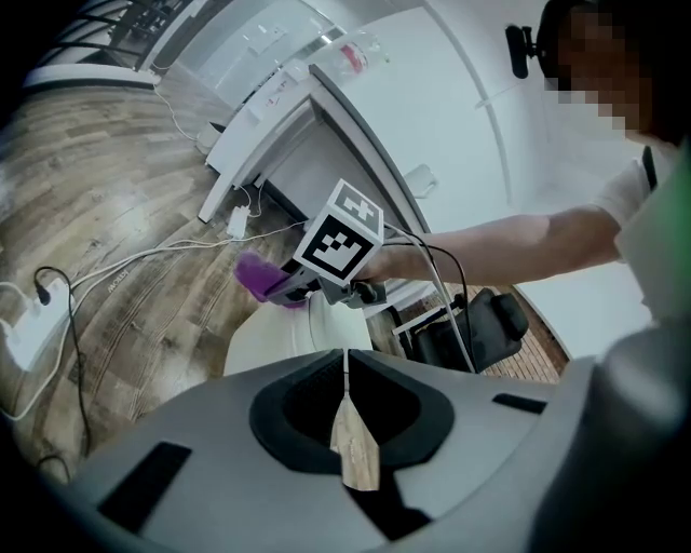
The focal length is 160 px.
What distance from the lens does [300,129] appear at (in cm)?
90.5

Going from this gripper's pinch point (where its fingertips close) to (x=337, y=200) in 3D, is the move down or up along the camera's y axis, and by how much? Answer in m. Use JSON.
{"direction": "up", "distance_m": 0.117}

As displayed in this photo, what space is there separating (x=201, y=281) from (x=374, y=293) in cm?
60.2

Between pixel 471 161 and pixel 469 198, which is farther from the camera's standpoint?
pixel 469 198

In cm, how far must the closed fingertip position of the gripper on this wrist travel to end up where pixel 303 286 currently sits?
11.7

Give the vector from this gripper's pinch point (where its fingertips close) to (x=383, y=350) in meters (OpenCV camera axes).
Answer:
(0.328, 0.650, 1.237)

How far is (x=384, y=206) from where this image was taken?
1416 mm

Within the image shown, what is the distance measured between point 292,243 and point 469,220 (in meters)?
1.871

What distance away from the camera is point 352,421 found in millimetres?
615

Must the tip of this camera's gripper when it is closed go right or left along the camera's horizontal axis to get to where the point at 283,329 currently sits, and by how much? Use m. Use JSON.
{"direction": "left", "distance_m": 0.112}

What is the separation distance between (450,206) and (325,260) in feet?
5.931

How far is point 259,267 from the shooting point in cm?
22.5

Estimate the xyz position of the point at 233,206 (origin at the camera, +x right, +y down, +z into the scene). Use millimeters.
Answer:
(-652, -374, 814)

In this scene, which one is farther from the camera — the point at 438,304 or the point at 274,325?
the point at 438,304

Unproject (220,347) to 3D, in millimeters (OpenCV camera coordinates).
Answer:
(-393, 240, 416)

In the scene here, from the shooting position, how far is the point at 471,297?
5.296 feet

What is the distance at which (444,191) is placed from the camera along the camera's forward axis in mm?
1347

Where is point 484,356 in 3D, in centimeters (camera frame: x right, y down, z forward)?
(91.3, 56.9, 82.0)

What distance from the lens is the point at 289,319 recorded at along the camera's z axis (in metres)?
0.258

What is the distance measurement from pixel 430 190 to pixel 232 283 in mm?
1112

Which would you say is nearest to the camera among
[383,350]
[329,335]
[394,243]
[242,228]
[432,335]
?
[394,243]

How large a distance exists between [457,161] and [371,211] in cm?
168.4

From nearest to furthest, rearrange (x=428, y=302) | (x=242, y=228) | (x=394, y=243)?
(x=394, y=243)
(x=242, y=228)
(x=428, y=302)

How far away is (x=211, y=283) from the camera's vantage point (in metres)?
0.502

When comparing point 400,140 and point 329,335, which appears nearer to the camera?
point 329,335

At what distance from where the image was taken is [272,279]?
23.4 cm

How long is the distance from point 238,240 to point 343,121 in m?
0.691
